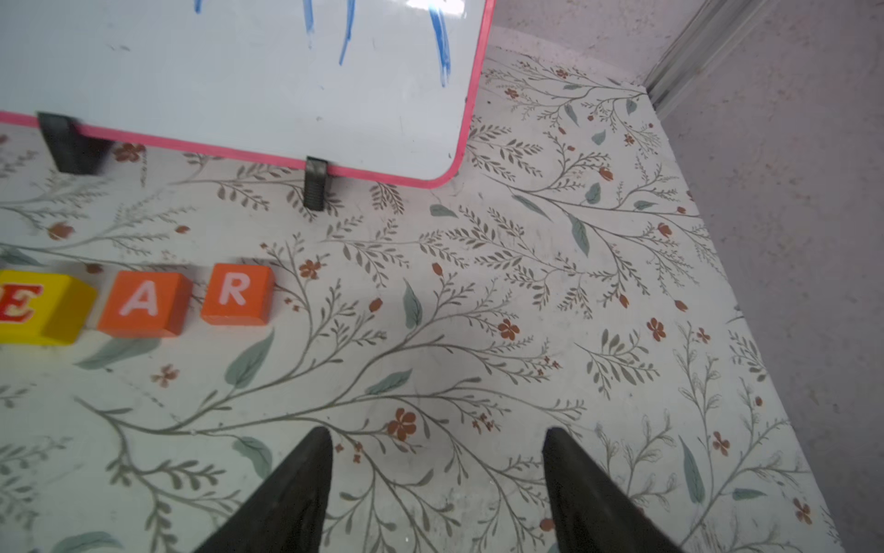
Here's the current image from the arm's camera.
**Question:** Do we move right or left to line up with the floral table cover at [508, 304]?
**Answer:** right

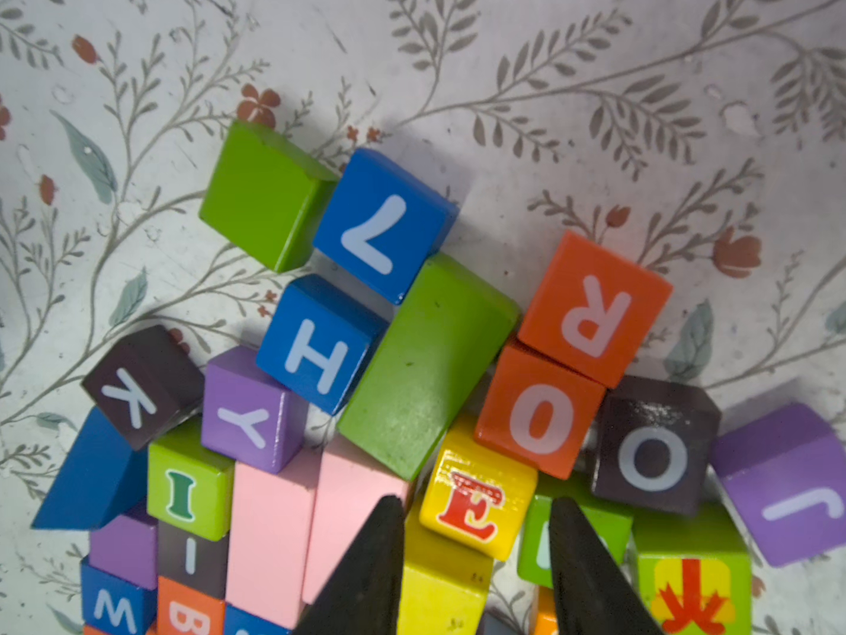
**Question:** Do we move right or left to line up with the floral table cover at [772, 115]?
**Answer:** right

